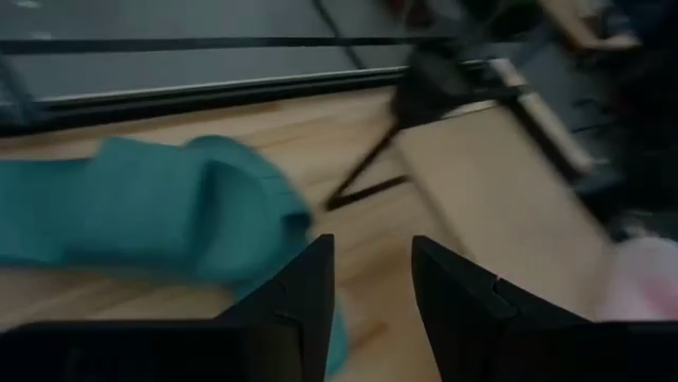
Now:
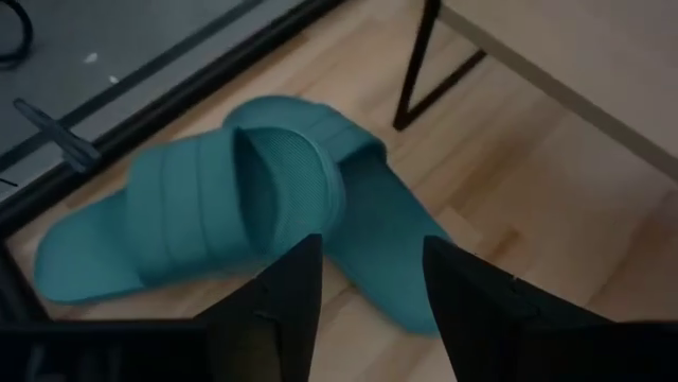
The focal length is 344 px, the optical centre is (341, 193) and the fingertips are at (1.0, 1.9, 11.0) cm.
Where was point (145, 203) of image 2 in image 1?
[106, 186]
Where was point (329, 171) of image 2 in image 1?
[274, 221]
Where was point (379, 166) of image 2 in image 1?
[301, 233]
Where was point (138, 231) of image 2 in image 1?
[88, 209]
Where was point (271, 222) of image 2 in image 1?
[210, 244]
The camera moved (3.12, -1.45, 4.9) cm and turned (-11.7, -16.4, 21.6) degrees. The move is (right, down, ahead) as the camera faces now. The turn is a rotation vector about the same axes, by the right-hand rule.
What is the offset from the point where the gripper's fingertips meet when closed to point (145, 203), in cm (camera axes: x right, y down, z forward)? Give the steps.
Match in image 1: (106, 186)
Lens distortion: small
With the camera's turn undone = (106, 186) rotated by (11.7, 16.4, -21.6) degrees = (227, 181)
Disparity in x = 227 - 145 = 82 px
Pixels from centre = 227 - 341 = -114 px
Depth = (focal length · move right - pixels from centre · move ahead) / disparity = (344 · 3.12 - (-114) · 4.9) / 82 = (1073.28 - (-558.6)) / 82 = 1631.88 / 82 = 19.9 cm
Right of the camera = (x - centre x) · depth / focal length = (145 - 341) · 19.9 / 344 = -11.3 cm
Down from the camera = (y - centre y) · depth / focal length = (203 - 193) · 19.9 / 344 = 0.6 cm
From the fingertips = (right, down, depth) - fingertips = (-11.3, 0.6, 19.9) - (1.0, 1.9, 11.0) = (-12.3, -1.3, 8.9) cm
Between the fingers? no
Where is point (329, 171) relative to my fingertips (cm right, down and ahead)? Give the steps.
Match in image 1: (274, 221)
Lens distortion: small
With the camera's turn undone = (274, 221) rotated by (11.7, 16.4, -21.6) degrees = (373, 156)
Disparity in x = 373 - 329 = 44 px
Pixels from centre = 373 - 341 = 32 px
Depth = (focal length · move right - pixels from centre · move ahead) / disparity = (344 · 3.12 - 32 · 4.9) / 44 = (1073.28 - 156.8) / 44 = 916.48 / 44 = 20.8 cm
Right of the camera = (x - centre x) · depth / focal length = (329 - 341) · 20.8 / 344 = -0.7 cm
Down from the camera = (y - centre y) · depth / focal length = (171 - 193) · 20.8 / 344 = -1.3 cm
From the fingertips = (right, down, depth) - fingertips = (-0.7, -1.3, 20.8) - (1.0, 1.9, 11.0) = (-1.7, -3.2, 9.8) cm
Between the fingers? no
